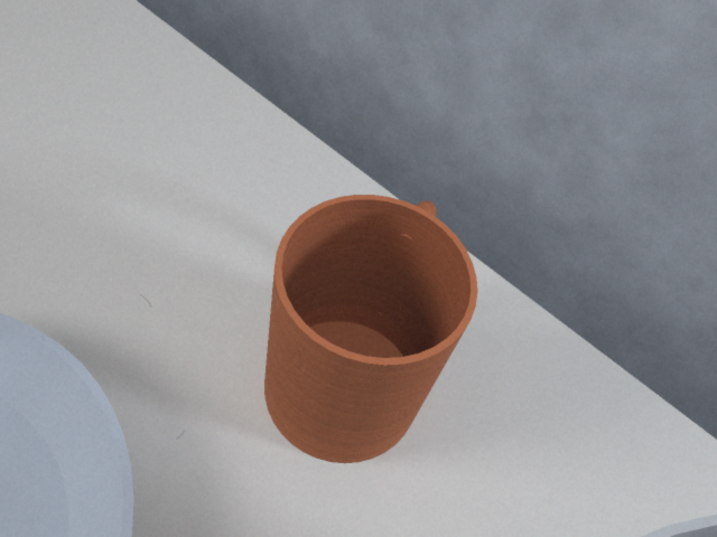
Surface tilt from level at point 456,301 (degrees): 90
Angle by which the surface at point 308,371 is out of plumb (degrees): 0
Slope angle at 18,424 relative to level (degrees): 0
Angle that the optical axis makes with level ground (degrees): 54
